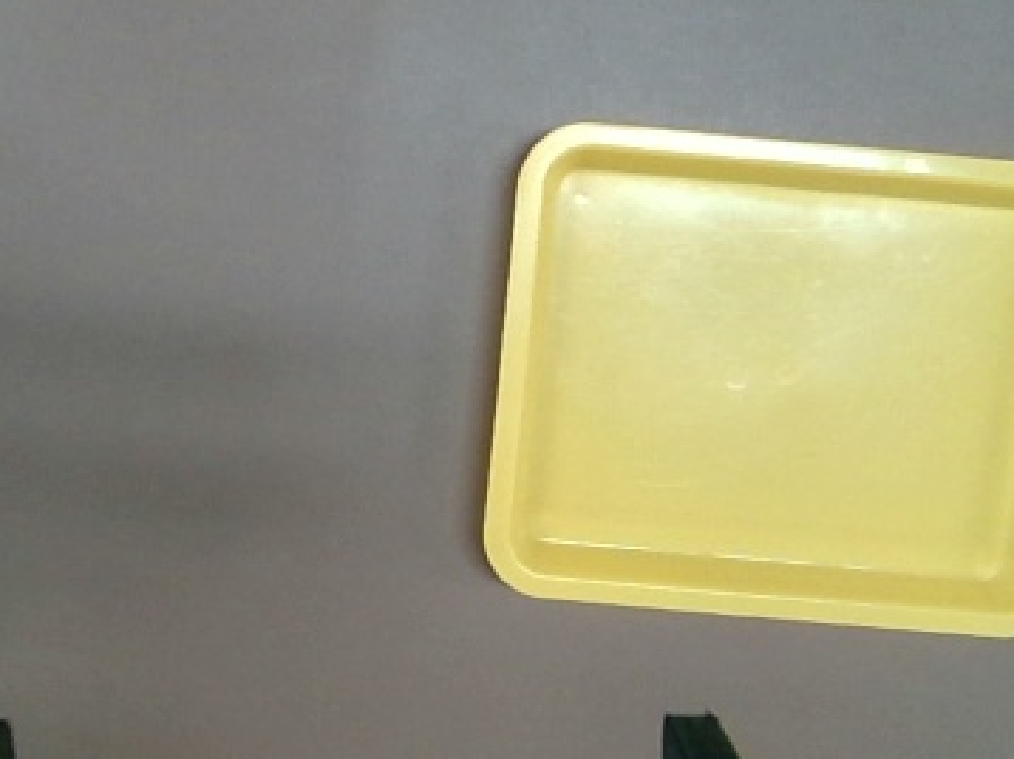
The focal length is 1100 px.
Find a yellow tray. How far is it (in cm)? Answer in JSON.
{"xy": [808, 375], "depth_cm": 62.7}
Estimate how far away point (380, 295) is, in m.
0.625
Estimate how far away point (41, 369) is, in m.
0.632
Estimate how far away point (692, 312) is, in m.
0.624
